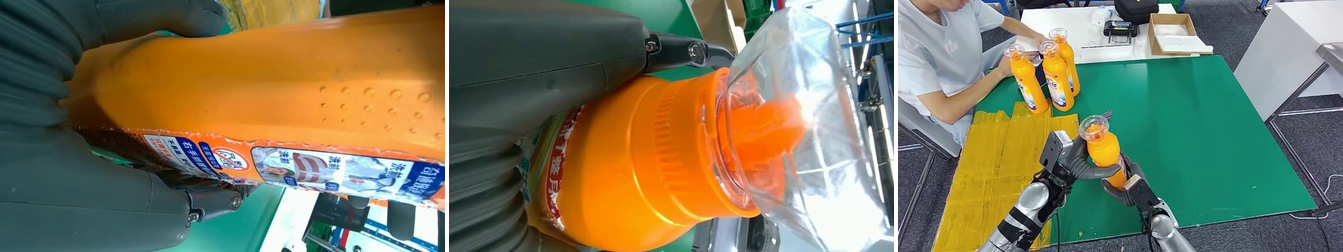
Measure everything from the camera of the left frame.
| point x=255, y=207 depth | 53.0 cm |
